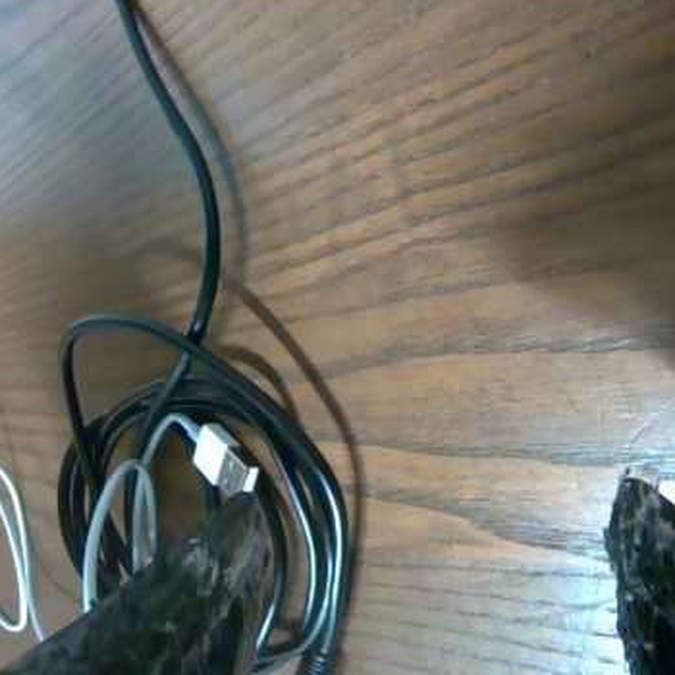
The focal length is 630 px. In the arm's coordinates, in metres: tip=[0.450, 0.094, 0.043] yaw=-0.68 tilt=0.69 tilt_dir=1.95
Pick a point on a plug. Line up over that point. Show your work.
Plug: pixel (228, 473)
Where the gripper would land: (560, 464)
Offset right in the image ≈ -0.105 m
Offset up in the image ≈ -0.022 m
Image right, in the arm's axes = (cos(yaw), sin(yaw)) = (cos(-0.68), sin(-0.68)) = (0.778, -0.629)
Image up, in the arm's axes = (-sin(yaw), cos(yaw)) = (0.629, 0.778)
Move = offset right * image right + offset up * image up = -0.105 * (0.778, -0.629) + (-0.022) * (0.629, 0.778) = (-0.096, 0.049) m
Goal = tip + move = (0.450, 0.094) + (-0.096, 0.049) = (0.354, 0.143) m
Length of the move = sqrt((-0.096)^2 + 0.049^2) = 0.108 m
Already lined up (within 0.02 m)? 0.108 >= 0.02, so no
